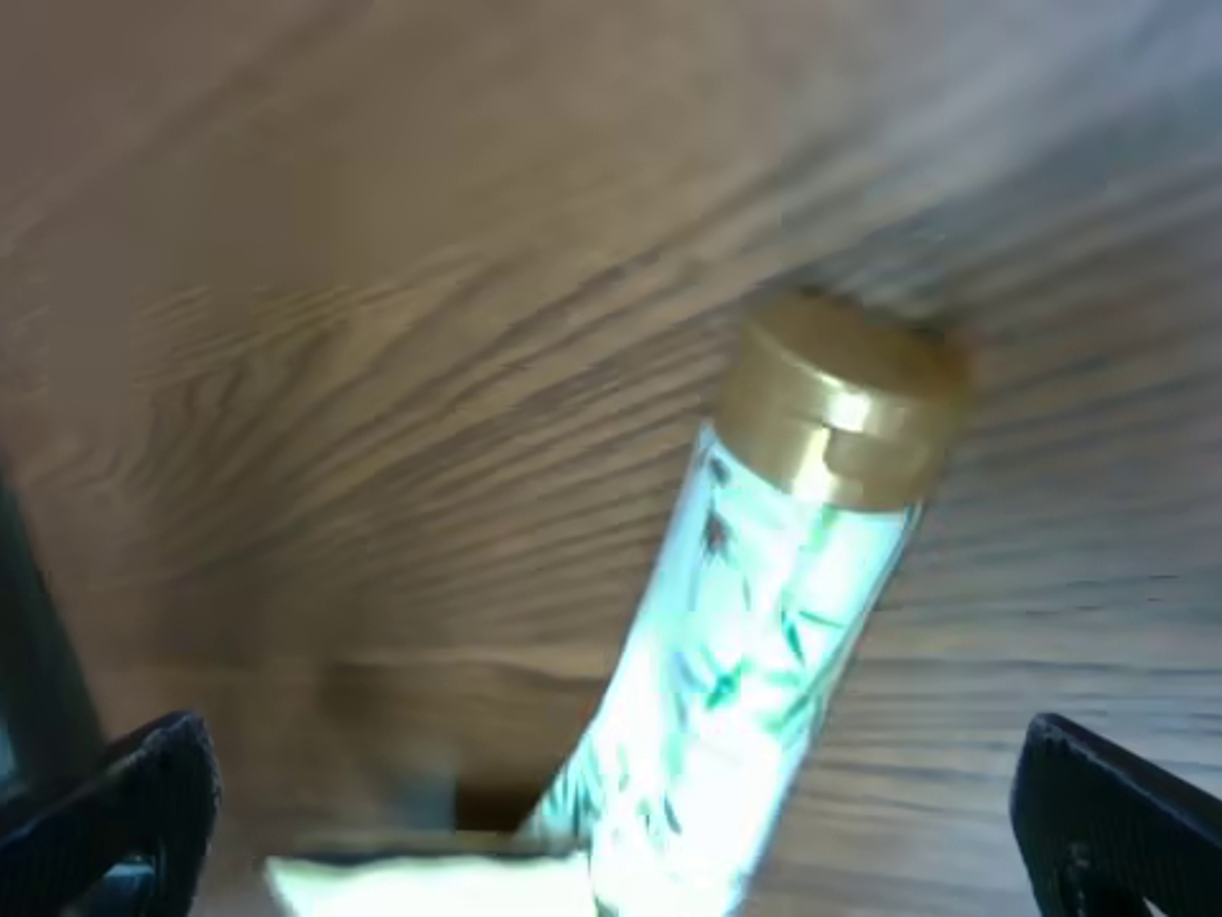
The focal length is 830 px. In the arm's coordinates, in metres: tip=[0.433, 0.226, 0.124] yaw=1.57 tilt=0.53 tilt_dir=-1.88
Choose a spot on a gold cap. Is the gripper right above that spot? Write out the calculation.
Gold cap: pixel (849, 390)
Where the gripper would land: (814, 536)
Gap right in the image: about 0.004 m
Gap up in the image: about 0.030 m
Image right, in the arm's axes = (cos(yaw), sin(yaw)) = (cos(1.57), sin(1.57)) = (0.001, 1.000)
Image up, in the arm's axes = (-sin(yaw), cos(yaw)) = (-1.000, 0.001)
Move = gap right * image right + gap up * image up = 0.004 * (0.001, 1.000) + 0.030 * (-1.000, 0.001) = (-0.030, 0.004) m
Target = tip + move = (0.433, 0.226) + (-0.030, 0.004) = (0.403, 0.230) m
Length of the move = sqrt((-0.030)^2 + 0.004^2) = 0.030 m
Lined up (within 0.02 m)? 0.030 >= 0.02, so no
